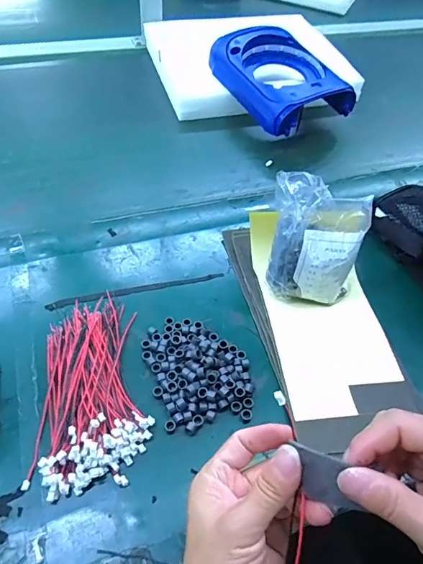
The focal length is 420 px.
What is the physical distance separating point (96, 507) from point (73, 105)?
667 mm

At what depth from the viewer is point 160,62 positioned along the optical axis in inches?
30.59

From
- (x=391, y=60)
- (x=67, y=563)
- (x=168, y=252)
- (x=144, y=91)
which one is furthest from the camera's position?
(x=391, y=60)

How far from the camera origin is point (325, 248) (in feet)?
1.399

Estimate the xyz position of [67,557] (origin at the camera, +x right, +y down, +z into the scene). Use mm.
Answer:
(-107, 206, 316)

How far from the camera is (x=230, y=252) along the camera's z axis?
523 mm

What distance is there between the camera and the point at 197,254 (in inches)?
20.60

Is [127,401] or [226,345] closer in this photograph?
[127,401]

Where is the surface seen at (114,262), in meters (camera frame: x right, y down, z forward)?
(-0.115, -0.024, 0.504)

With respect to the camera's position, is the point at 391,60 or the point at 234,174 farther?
the point at 391,60

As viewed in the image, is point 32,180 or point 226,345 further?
point 32,180

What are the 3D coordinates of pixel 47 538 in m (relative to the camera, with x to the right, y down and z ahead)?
(-0.126, 0.196, 0.323)

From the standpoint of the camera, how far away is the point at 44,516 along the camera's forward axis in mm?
333

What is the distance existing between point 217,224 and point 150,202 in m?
0.099

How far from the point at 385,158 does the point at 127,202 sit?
41.4 cm

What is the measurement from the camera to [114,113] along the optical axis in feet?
2.443

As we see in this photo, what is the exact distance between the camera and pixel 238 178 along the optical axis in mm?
636

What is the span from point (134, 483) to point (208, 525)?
12.0 centimetres

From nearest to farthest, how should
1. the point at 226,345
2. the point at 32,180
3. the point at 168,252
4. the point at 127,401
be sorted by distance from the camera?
the point at 127,401, the point at 226,345, the point at 168,252, the point at 32,180

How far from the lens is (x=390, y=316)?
1.542 feet

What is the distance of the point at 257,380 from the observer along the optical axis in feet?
1.373

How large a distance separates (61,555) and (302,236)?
33.9 cm

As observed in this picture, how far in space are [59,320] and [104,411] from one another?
0.118 metres
